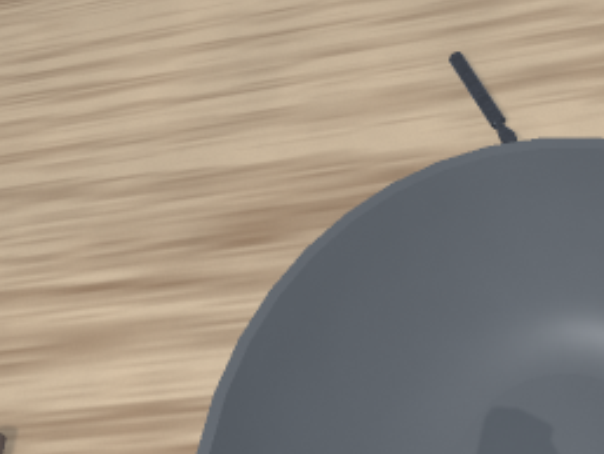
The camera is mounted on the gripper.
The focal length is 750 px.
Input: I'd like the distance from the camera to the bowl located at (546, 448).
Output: 181 mm
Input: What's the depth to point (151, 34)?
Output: 323 mm
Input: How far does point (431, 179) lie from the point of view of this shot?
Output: 180 mm
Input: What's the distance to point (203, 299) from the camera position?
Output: 249 mm
